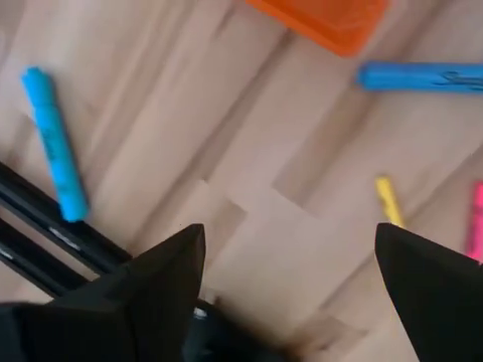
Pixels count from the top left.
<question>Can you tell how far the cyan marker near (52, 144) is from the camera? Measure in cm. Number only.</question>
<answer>25.0</answer>
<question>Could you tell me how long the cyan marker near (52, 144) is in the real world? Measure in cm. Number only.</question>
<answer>12.2</answer>
